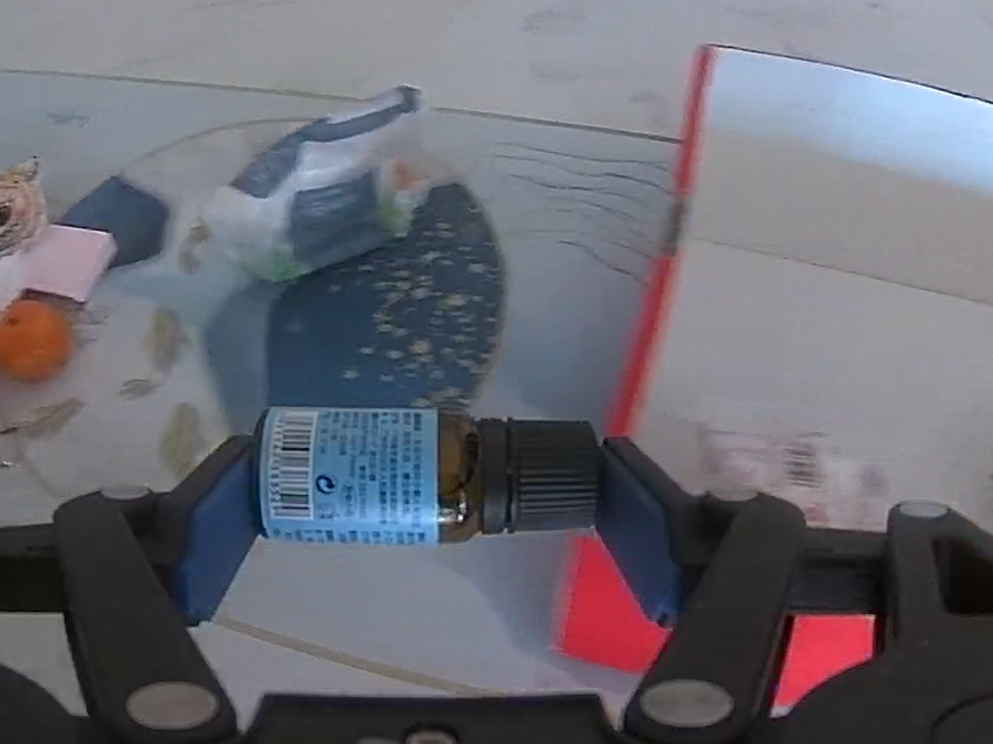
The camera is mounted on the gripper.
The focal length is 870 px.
### What does the small brown medicine bottle measure lengthwise? Round it.
I'd put the small brown medicine bottle at 0.05 metres.

### How wide do my fingers need to spread to hold the small brown medicine bottle? Round it.
My estimate is 0.02 metres.

### I'm trying to tell which is farther from the camera, the box near <922, 279> or the small brown medicine bottle.
The box, I'd say.

### From the camera, how far is the barcode near <291, 436>? Round it.
It's 0.13 metres away.

